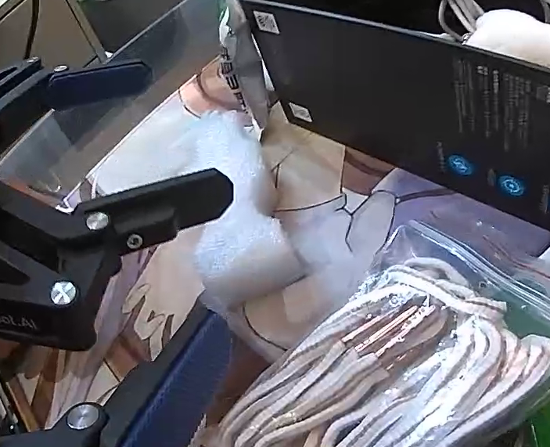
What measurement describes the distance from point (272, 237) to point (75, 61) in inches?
28.14

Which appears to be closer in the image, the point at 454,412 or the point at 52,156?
the point at 454,412

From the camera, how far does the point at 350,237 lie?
189mm

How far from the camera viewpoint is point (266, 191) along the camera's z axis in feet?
0.660

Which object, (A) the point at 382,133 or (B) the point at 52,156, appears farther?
(B) the point at 52,156

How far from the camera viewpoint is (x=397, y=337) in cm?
13.2

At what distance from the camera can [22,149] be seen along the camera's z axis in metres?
0.344

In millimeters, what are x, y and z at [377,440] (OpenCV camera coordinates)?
(23, 57, 115)

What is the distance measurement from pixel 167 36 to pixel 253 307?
26.7cm

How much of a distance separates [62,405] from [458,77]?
0.686 feet

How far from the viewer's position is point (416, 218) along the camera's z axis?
0.183 metres

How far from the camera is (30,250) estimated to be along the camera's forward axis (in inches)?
5.35

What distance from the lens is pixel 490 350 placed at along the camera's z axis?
113 millimetres

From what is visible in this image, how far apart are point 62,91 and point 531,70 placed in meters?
0.204

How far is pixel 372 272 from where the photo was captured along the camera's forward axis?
6.88 inches

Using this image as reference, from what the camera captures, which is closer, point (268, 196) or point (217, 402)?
point (217, 402)

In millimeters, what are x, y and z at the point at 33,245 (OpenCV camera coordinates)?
(-76, 8, 135)

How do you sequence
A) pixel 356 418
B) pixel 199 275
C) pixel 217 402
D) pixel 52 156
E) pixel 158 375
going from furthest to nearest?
pixel 52 156 → pixel 199 275 → pixel 217 402 → pixel 356 418 → pixel 158 375

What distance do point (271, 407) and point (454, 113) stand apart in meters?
0.111

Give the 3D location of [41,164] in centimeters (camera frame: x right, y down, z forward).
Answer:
(-17.3, -3.8, 31.9)

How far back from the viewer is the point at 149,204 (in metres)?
0.149

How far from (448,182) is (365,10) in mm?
114

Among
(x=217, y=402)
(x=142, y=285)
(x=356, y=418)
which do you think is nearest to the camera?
(x=356, y=418)
